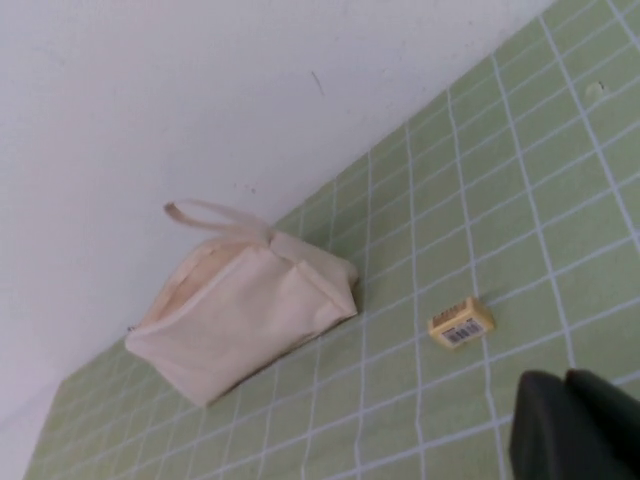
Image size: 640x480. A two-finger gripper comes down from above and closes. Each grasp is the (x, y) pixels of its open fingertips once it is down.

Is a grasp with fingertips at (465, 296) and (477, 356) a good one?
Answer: Yes

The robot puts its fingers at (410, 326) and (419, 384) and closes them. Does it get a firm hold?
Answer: No

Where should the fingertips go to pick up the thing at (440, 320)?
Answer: [[447, 301], [488, 358]]

